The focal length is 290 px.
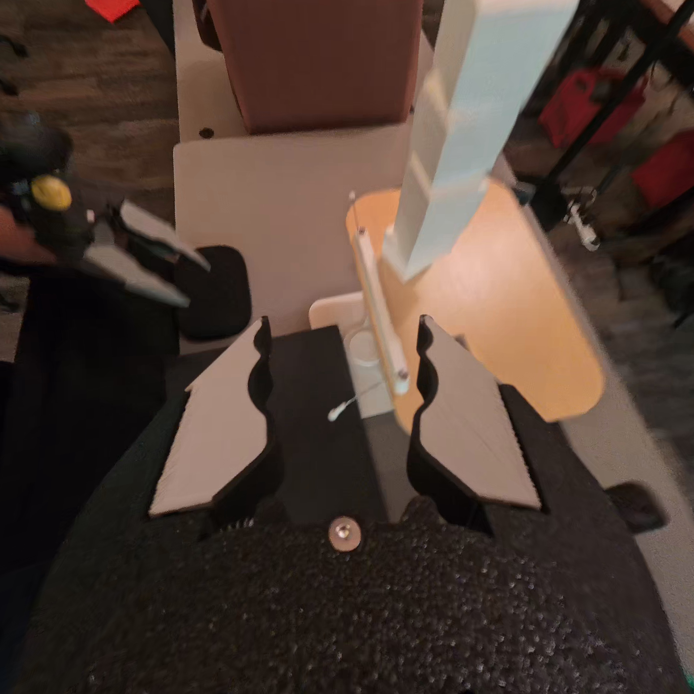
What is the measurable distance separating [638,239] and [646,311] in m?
0.474

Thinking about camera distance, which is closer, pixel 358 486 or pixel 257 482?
pixel 257 482

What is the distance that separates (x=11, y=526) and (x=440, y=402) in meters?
0.390

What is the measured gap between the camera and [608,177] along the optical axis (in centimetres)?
147.5

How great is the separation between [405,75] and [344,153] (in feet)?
0.659

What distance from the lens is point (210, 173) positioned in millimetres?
630

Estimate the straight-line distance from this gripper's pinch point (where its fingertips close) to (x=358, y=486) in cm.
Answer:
36.1

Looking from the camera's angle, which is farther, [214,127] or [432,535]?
[214,127]

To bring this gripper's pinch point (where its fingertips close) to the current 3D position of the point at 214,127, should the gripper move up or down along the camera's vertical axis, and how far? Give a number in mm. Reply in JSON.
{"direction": "up", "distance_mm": 536}

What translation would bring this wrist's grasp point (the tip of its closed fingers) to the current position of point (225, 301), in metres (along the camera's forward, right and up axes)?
(0.362, -0.215, 0.066)

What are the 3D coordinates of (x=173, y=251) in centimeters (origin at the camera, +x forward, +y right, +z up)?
(33.9, -20.2, 11.1)

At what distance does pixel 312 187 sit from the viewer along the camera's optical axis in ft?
2.088

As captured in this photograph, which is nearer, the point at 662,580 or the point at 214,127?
the point at 662,580

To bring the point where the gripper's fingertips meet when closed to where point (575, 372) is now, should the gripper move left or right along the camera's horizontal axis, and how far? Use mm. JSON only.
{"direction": "right", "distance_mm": 255}

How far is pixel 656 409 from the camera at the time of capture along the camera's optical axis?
4.370 feet

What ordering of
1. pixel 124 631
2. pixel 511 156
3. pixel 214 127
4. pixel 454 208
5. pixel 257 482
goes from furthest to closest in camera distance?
pixel 511 156
pixel 214 127
pixel 454 208
pixel 257 482
pixel 124 631

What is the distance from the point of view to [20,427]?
28.1cm

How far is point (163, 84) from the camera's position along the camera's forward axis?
1.894 metres

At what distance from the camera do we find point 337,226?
607 mm

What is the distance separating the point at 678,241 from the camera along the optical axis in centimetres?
147.1

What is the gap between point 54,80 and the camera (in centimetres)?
185.9

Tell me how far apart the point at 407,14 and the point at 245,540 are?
32.72 inches

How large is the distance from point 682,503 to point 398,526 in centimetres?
70.0

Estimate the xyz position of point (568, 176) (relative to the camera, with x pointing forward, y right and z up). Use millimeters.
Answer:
(1809, 1376, 1057)

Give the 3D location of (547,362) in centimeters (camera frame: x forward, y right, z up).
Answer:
(32.8, 22.6, -1.7)

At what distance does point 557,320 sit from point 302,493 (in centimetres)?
40.5

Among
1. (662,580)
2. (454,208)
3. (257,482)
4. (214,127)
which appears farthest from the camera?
(214,127)
